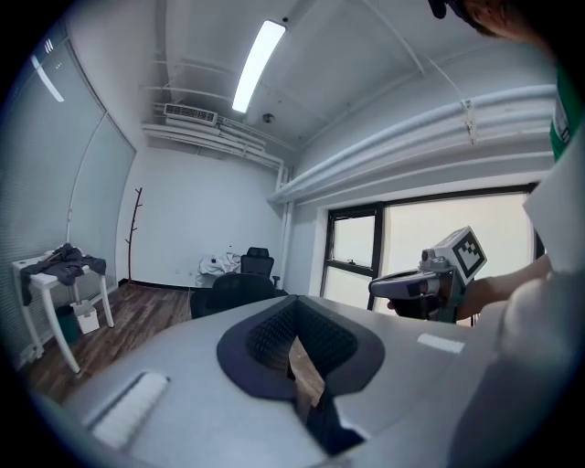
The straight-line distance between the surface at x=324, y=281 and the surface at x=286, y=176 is 2.19 m.
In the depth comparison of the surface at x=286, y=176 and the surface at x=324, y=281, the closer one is the surface at x=324, y=281.
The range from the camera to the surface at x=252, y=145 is 2.25 m.
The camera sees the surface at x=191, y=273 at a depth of 2.08 m.
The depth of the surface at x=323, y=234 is 2.25 m.
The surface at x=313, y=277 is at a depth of 2.15 m.
